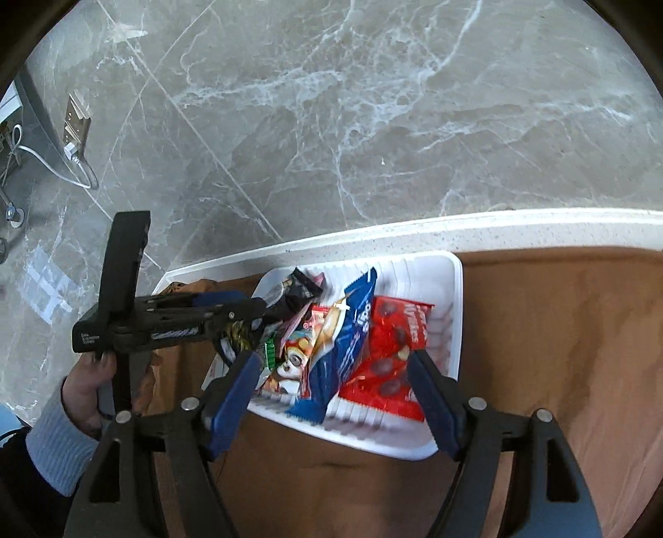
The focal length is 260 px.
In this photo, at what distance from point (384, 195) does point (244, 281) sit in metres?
0.287

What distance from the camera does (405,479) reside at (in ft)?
0.498

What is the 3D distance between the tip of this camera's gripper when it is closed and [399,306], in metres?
0.110

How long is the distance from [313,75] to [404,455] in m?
0.294

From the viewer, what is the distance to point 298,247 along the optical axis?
322mm

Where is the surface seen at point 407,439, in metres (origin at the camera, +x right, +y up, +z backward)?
(0.057, -0.115, -0.161)

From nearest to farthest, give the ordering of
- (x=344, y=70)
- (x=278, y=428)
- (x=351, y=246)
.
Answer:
1. (x=344, y=70)
2. (x=278, y=428)
3. (x=351, y=246)

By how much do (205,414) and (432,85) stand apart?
0.231 m

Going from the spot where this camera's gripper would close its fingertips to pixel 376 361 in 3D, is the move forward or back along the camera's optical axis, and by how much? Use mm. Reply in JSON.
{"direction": "forward", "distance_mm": 68}

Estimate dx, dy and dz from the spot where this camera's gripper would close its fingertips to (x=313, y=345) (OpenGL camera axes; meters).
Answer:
(-0.017, -0.018, -0.102)

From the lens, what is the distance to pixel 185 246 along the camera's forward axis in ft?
1.426

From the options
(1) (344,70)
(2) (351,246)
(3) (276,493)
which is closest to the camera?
(1) (344,70)

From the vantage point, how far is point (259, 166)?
244 millimetres

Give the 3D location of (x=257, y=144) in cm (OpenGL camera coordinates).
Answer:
(-7.3, 14.1, -22.1)

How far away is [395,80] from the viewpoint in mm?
142

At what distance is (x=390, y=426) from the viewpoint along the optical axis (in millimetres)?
183

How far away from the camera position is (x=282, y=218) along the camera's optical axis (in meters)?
0.303

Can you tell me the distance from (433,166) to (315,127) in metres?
0.108

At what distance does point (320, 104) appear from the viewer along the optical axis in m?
0.174

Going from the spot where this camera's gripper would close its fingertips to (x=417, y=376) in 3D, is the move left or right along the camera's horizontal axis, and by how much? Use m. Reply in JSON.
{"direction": "right", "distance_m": 0.034}

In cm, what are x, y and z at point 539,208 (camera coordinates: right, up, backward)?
(20.0, 7.4, -17.7)

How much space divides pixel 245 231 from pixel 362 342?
238 mm

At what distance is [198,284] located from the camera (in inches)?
19.38

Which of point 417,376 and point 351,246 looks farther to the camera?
point 351,246

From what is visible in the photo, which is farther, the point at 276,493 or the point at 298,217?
the point at 298,217

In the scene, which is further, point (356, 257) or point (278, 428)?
point (356, 257)

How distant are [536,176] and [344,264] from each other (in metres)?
0.231
